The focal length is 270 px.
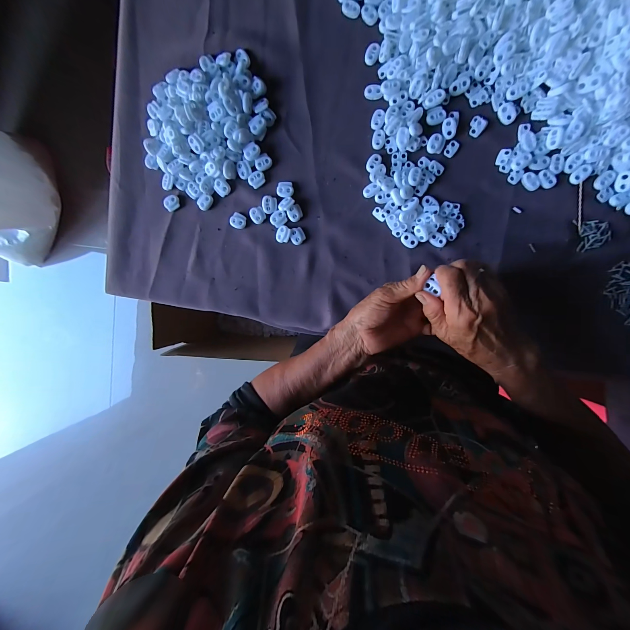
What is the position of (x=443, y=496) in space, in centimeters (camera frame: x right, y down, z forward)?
(8.4, 11.8, 17.9)

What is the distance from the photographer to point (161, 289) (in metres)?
0.397

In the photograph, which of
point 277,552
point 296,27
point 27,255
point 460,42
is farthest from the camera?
point 27,255

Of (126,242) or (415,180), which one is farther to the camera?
(126,242)

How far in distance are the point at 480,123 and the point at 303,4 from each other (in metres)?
0.257

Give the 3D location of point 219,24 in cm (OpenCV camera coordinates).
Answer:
(-12.0, -36.6, 34.6)

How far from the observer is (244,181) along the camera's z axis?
1.187ft

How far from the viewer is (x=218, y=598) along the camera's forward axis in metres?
0.144

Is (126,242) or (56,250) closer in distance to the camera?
(126,242)

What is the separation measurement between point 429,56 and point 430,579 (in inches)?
17.98

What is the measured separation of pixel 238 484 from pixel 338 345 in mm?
172

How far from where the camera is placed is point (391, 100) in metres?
0.330

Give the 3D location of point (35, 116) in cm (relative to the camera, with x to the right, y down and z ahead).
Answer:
(-94.6, -67.0, 93.0)

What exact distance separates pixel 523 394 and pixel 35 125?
1520 millimetres

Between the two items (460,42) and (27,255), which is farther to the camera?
(27,255)

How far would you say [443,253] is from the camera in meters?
0.342

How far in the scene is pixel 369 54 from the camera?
1.074 feet

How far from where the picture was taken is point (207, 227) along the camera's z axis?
0.379 meters

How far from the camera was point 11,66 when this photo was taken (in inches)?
33.98

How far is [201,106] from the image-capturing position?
34.0 centimetres

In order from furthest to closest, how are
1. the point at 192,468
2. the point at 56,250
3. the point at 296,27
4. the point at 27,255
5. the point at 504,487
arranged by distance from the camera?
the point at 56,250, the point at 27,255, the point at 296,27, the point at 192,468, the point at 504,487

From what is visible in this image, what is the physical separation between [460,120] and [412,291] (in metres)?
0.221

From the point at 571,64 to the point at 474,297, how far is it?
0.279m
